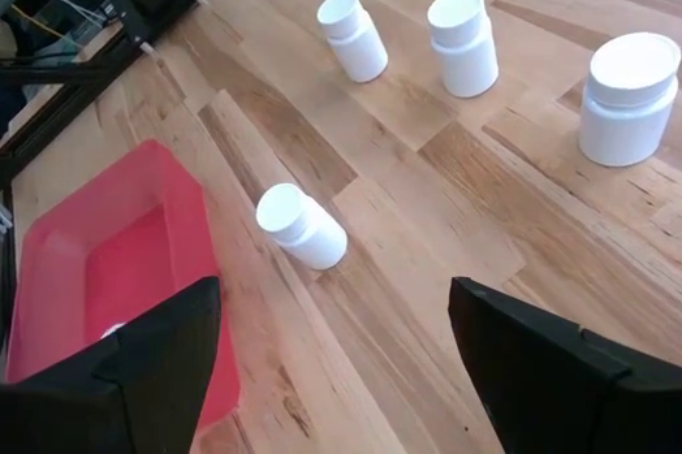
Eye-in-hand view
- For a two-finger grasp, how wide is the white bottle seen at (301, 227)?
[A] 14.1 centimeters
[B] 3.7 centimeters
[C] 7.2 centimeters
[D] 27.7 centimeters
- [B]
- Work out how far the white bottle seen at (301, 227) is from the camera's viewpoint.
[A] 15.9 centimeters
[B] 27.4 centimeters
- [B]
